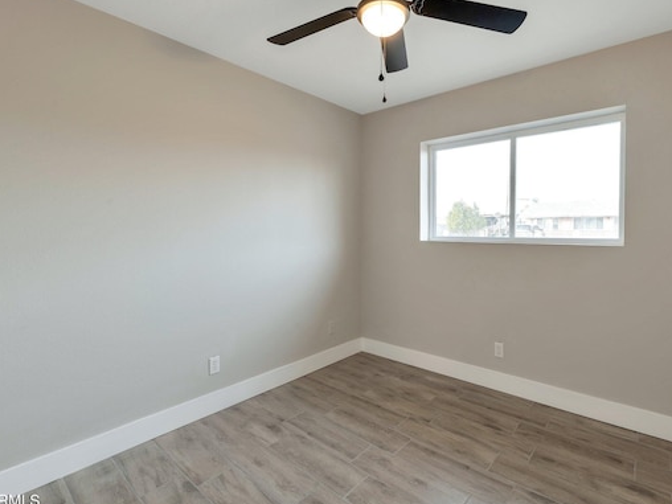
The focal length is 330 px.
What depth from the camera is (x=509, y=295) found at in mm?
2541

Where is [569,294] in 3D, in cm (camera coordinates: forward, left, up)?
(225, -169, -30)

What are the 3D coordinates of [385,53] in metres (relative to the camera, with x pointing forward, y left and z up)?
(1.61, -0.26, 0.99)

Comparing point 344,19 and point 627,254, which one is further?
point 627,254

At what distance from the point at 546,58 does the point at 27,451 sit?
3.87 metres

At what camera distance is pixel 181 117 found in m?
2.30

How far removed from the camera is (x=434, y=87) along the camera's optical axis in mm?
2741

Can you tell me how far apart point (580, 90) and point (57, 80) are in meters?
3.17

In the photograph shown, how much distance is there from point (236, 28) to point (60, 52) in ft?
3.00

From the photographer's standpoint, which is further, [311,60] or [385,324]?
[385,324]

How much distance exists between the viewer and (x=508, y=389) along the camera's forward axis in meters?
2.56

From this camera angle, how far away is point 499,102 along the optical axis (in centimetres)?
252

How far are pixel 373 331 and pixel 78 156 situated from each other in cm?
276

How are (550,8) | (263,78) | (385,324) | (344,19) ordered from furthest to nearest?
1. (385,324)
2. (263,78)
3. (550,8)
4. (344,19)

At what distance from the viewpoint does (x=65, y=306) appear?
194 cm

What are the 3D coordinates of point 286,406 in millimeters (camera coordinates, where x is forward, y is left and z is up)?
(2549, 350, -1148)

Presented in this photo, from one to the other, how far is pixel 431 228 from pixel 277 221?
1.46 meters

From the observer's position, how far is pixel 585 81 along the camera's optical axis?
2.10 metres

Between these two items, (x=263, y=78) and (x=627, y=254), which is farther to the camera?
(x=263, y=78)

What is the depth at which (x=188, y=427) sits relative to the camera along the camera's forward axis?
7.69 feet

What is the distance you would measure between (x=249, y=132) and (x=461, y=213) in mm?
1936

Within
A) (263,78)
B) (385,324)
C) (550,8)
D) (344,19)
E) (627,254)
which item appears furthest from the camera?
(385,324)

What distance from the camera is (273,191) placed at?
2822 mm
